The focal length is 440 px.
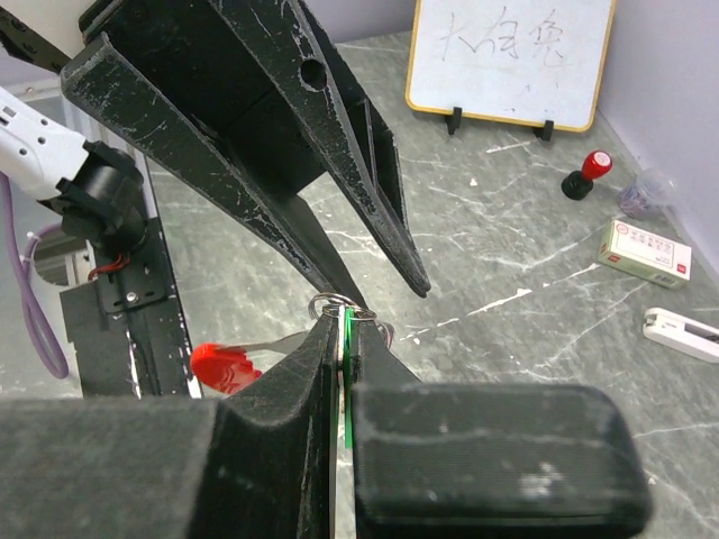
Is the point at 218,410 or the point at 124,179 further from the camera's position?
the point at 124,179

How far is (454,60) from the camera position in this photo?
65.5 centimetres

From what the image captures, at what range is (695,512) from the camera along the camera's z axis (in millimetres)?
502

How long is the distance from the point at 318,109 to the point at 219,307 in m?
0.440

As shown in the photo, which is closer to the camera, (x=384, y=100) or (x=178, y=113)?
(x=178, y=113)

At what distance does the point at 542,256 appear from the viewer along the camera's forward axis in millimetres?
616

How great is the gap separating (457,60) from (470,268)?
31.8cm

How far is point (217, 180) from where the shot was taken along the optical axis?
0.479ft

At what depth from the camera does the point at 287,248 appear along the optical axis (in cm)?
15.6

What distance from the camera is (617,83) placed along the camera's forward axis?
0.717 m

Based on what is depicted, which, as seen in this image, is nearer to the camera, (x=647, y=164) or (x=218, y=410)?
(x=218, y=410)

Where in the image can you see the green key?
(347,337)

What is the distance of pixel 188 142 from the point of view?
139mm

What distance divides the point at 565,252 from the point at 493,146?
0.646ft

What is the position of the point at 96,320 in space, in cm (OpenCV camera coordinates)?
(-31.3, 6.2, 50.4)

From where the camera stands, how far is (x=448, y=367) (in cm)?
53.7

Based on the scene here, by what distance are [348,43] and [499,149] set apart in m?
0.313

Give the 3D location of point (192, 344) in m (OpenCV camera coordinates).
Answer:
(-0.204, 0.091, 0.513)
